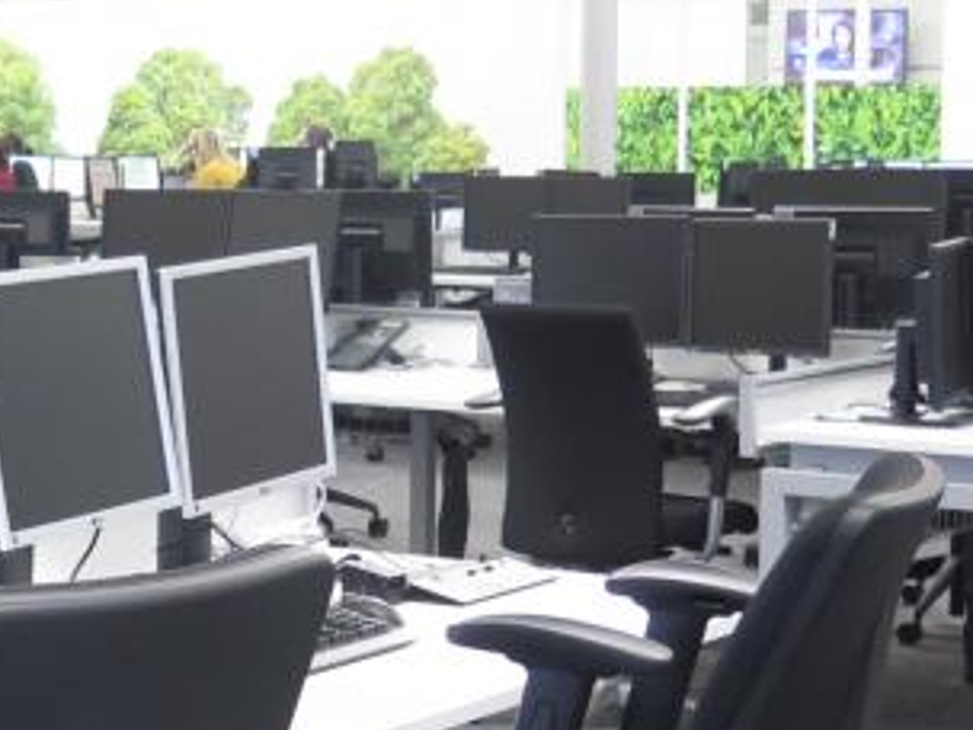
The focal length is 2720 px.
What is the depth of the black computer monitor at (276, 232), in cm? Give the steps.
Edge pixels: (229, 230), (340, 230)
Actual span ≈ 33.5 cm
Span in the image = 340 − 229 = 111 px
Depth = focal length × actual span / span in the image = 2720 × 33.5 / 111 = 820.9 cm
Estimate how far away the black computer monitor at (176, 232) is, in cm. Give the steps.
Edge pixels: (100, 227), (231, 227)
Actual span ≈ 40.6 cm
Span in the image = 231 − 100 = 131 px
Depth = focal length × actual span / span in the image = 2720 × 40.6 / 131 = 843.0 cm
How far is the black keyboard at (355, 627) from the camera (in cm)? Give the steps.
Edge pixels: (319, 634), (410, 634)
Actual span ≈ 13.8 cm
Span in the image = 410 − 319 = 91 px
Depth = focal length × actual span / span in the image = 2720 × 13.8 / 91 = 412.5 cm
